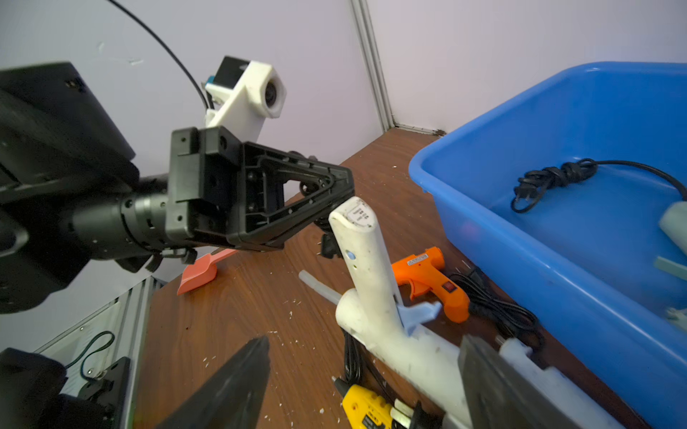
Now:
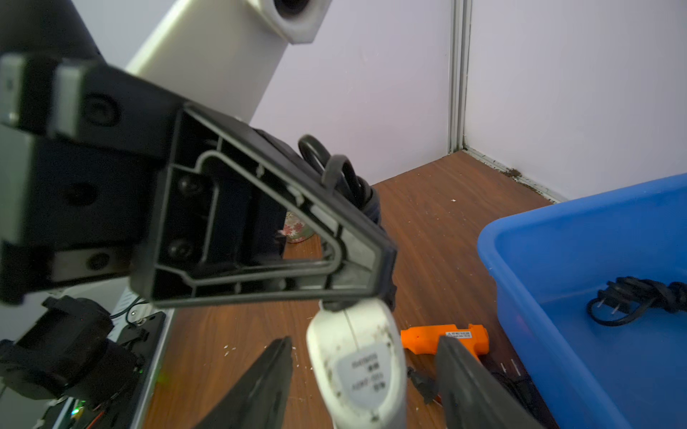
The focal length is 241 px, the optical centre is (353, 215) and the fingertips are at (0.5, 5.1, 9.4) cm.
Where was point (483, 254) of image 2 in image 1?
[420, 180]
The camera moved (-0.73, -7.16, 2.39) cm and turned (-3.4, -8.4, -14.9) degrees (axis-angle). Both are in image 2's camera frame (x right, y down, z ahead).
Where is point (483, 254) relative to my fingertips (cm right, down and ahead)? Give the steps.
Same point in image 1: (420, 180)
Lens distortion: small
Corrected for the turn = (420, 180) rotated by (3.4, 8.4, 14.9) degrees = (470, 187)
Parallax in y = 187 - 254 = -67 px
Pixels from centre = 187 - 215 = -28 px
Depth = (focal length * move down - pixels from centre * move ahead) / parallax = (241 * (-7.16) - (-28) * 2.39) / (-67) = (-1725.56 - (-66.92)) / (-67) = -1658.64 / (-67) = 24.8 cm
Right of the camera ≈ 13.3 cm
Down from the camera ≈ 3.7 cm
Offset = (right, down, depth) - fingertips = (13.3, 3.7, 24.8) - (0.5, 5.1, 9.4) = (12.8, -1.4, 15.4) cm
Between the fingers? no
